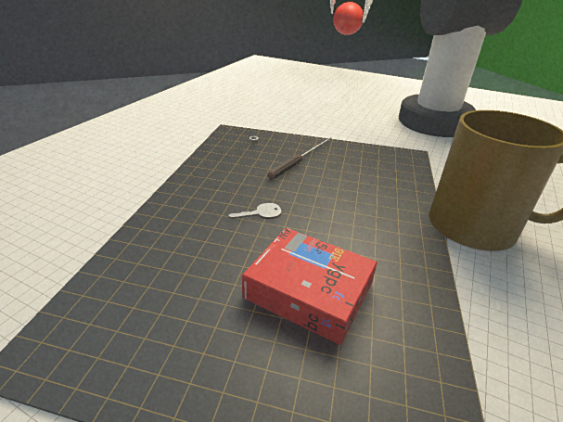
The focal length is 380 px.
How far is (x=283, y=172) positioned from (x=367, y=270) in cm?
21.4

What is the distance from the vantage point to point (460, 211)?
0.375m

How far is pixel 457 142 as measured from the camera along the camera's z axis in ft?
1.194

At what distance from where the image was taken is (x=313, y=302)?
280 millimetres

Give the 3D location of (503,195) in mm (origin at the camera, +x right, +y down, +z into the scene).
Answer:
(198, -14, 347)

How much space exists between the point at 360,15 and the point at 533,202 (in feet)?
2.591

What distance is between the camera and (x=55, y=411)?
23.2 cm

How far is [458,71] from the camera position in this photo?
58.1 centimetres

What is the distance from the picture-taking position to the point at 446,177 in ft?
1.261

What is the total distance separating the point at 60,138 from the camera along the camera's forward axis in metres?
0.553

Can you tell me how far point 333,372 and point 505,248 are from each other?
0.761 ft

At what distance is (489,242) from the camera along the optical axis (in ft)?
1.236

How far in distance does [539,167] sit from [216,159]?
362mm

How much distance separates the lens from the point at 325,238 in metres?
0.385

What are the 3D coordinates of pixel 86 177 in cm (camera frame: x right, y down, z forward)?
(-24.5, -4.2, 46.5)

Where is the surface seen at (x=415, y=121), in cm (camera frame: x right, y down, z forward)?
(21.8, -14.6, 62.2)

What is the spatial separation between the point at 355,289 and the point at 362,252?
0.272 feet

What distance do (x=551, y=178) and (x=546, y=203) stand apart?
3.00 inches
